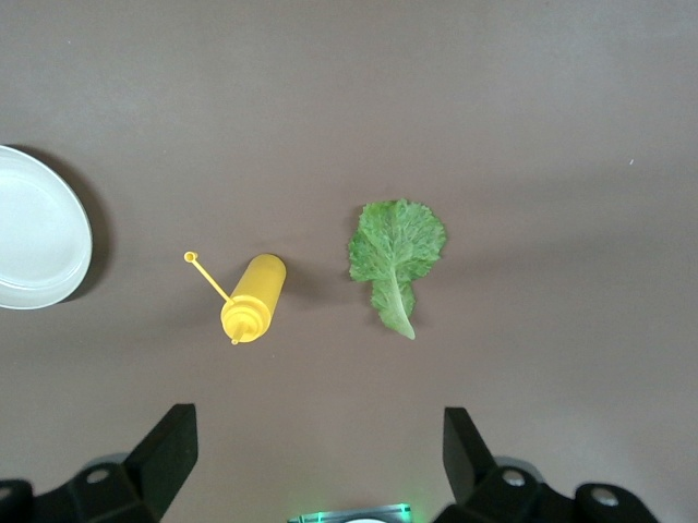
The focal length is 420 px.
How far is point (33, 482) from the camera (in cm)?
63.0
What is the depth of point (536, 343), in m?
0.579
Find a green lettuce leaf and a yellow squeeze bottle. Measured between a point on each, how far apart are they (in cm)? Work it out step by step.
Green lettuce leaf: pixel (396, 244), depth ≈ 50.8 cm
Yellow squeeze bottle: pixel (248, 309), depth ≈ 39.0 cm
Difference across the image ≈ 16.3 cm
Depth difference = 50.8 - 39.0 = 11.8 cm
Total distance = √(difference across the image² + depth difference²) = √(16.3² + 11.8²) = 20.1 cm
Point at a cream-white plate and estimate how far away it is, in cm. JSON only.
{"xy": [45, 226], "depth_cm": 50.4}
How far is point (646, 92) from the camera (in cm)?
48.0
